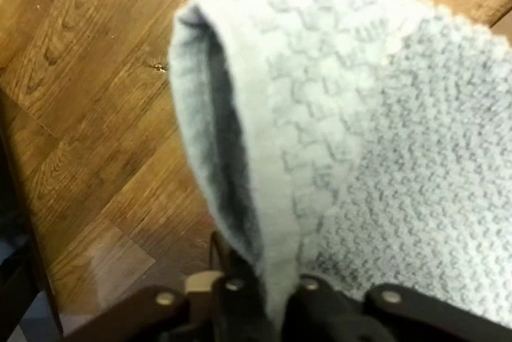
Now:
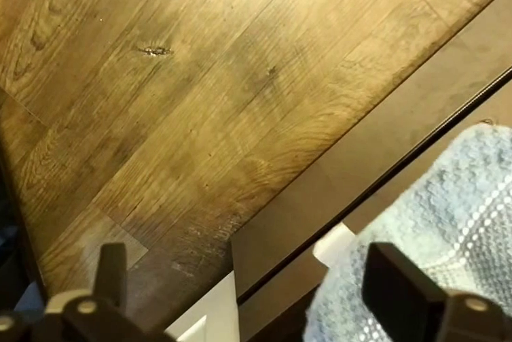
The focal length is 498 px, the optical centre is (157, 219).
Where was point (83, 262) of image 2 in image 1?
[92, 271]
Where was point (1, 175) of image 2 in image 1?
[12, 185]
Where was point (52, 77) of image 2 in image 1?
[64, 92]
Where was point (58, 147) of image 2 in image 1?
[69, 159]
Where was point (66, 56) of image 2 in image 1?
[78, 71]
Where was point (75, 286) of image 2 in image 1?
[83, 295]
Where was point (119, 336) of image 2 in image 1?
on the gripper
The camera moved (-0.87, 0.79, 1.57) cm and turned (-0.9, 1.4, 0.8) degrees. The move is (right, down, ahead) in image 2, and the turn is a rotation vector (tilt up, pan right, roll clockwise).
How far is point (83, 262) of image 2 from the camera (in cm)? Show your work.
In image 1: (92, 271)
Lens distortion: small
With the camera's turn undone = (92, 271) rotated by (0.9, -1.4, -0.8) degrees = (80, 264)
Parallax in x = 80 - 83 = -3 px, too small to triangulate
Depth by eye ≈ 100.0 cm
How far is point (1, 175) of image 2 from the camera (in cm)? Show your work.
In image 1: (12, 185)
Lens distortion: small
With the camera's turn undone = (12, 185) rotated by (0.9, -1.4, -0.8) degrees = (-2, 179)
Parallax in y = 179 - 175 = 4 px, too small to triangulate
Depth by eye ≈ 86.4 cm
